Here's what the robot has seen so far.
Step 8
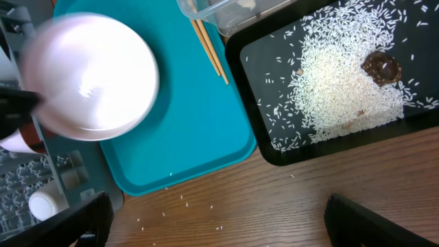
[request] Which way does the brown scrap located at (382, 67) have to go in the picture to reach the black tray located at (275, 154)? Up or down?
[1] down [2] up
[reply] [1] down
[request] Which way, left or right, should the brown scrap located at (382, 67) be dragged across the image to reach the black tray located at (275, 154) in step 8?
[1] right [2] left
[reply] [2] left
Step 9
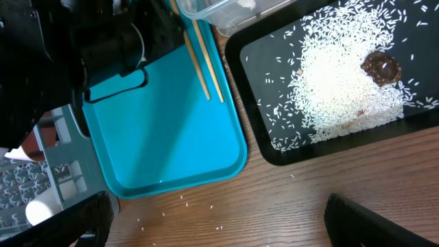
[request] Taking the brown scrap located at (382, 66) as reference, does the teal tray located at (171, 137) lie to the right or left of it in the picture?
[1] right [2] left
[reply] [2] left
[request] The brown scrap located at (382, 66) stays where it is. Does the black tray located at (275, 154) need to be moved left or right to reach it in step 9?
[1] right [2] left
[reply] [1] right
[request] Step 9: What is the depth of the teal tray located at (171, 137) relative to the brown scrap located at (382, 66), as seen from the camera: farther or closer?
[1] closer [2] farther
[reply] [2] farther
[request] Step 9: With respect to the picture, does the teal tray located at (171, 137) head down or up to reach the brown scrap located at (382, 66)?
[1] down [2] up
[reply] [2] up
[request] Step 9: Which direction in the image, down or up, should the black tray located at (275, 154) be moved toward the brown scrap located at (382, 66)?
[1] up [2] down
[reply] [1] up
